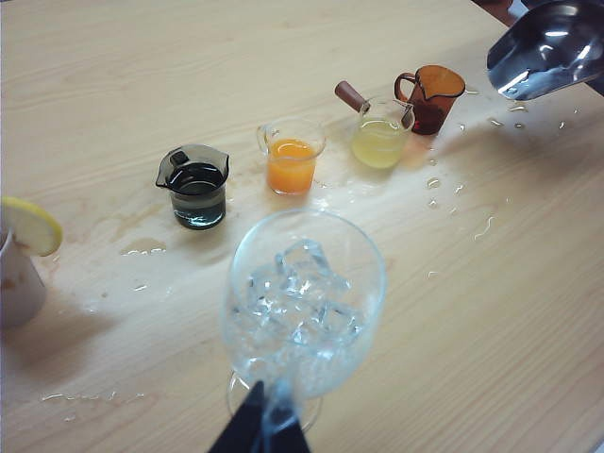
Question: How far does the camera sit from the scoop @ column 547, row 48? A rough figure will do.
Answer: Approx. 0.50m

Question: How far off is point column 27, row 54 from whoever took this picture? A rough figure will do.
Answer: Approx. 0.52m

Question: Along the camera's depth axis, how much farther is point column 352, row 28 than point column 422, row 170? A rough figure will do.
Answer: Approx. 0.14m

Question: Distance between the scoop @ column 547, row 48 and point column 352, row 28 please
A rough figure will do.
Answer: Approx. 0.27m

Question: Looking at this photo, what's the depth of point column 174, row 127? A rough figure will do.
Answer: Approx. 0.49m

Question: What depth would a depth sensor at the camera report for point column 324, row 435? A rough figure will do.
Answer: Approx. 0.33m

Question: For point column 15, row 121 and point column 7, row 214, whose distance to the camera is larger?
Answer: Point column 15, row 121

